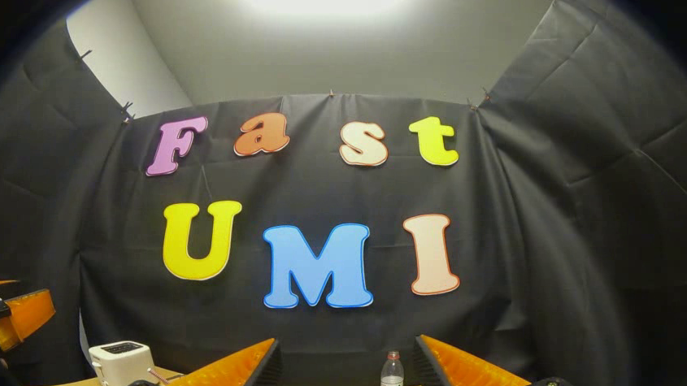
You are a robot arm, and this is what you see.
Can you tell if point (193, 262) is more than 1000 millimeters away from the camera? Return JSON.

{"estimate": false}

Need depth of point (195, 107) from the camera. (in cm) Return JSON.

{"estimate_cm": 106.8}

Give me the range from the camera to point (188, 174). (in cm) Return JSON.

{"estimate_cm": 91.7}

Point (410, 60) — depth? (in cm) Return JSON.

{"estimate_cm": 201.1}

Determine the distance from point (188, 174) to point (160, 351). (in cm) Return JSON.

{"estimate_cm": 79.6}

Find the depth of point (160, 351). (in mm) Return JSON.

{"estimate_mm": 616}

